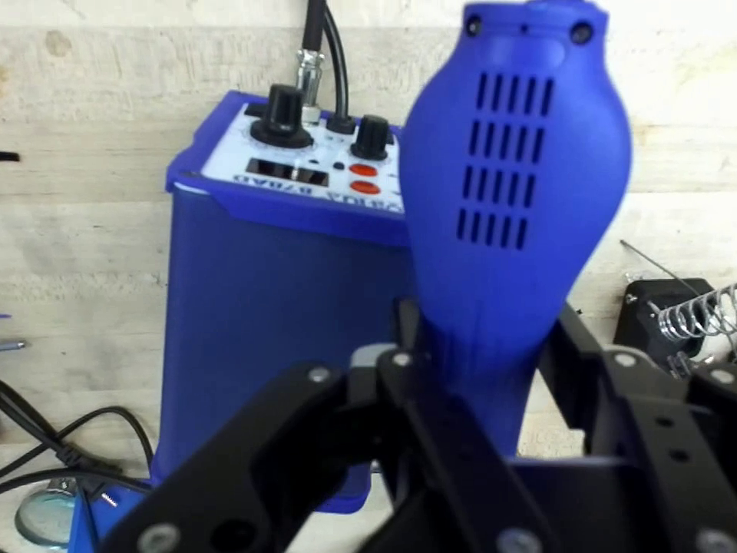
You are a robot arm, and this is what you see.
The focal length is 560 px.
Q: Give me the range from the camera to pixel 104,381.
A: 390 mm
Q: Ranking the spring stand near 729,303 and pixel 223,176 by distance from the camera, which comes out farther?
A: The spring stand near 729,303
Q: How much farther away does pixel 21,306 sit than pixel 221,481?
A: 269 mm
